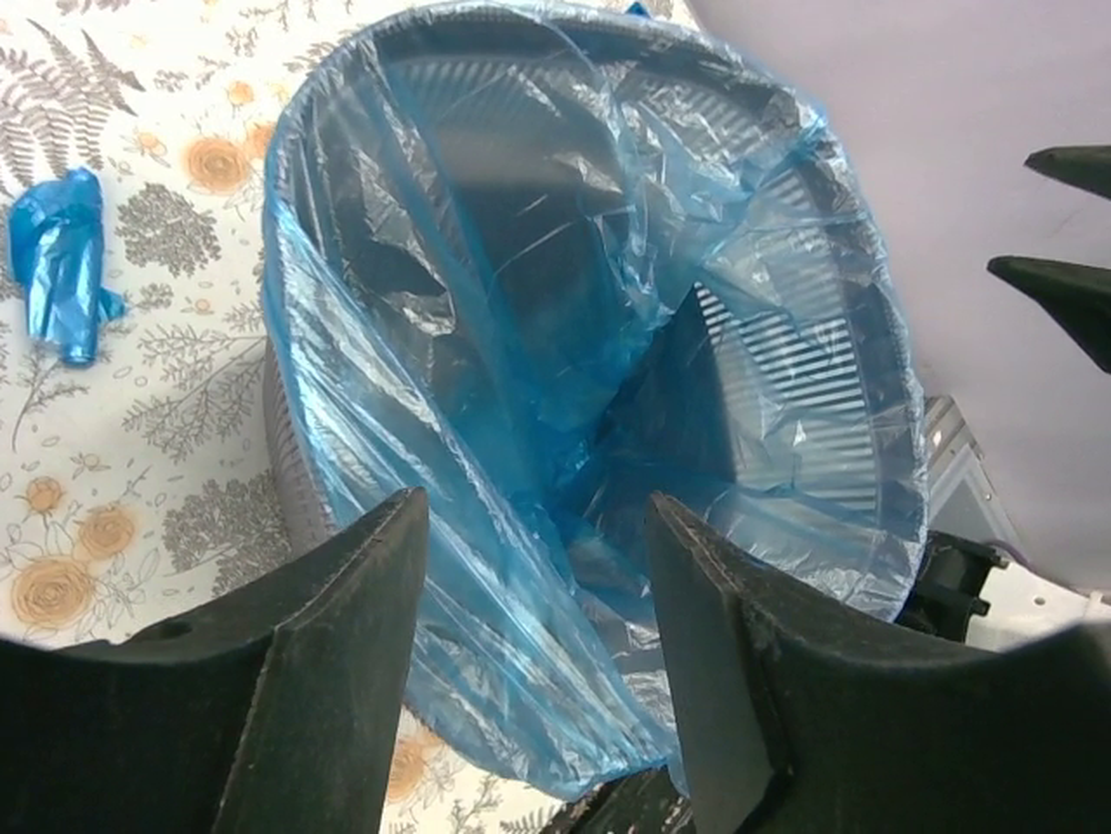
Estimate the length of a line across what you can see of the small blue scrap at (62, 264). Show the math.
Physical size: about 10.6 cm
Opposite edges: (45, 181), (83, 365)
Apparent size = sqrt((83 - 45)^2 + (365 - 181)^2) = 188 px
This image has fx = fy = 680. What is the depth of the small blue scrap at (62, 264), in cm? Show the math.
Depth = focal length * physical size / apparent size = 680 * 10.6 / 188 = 38.3 cm
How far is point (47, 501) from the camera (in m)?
0.39
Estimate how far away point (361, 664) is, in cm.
9.7
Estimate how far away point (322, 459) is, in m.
0.17
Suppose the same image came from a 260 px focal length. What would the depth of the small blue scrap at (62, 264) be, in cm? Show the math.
Depth = focal length * physical size / apparent size = 260 * 10.6 / 188 = 14.7 cm
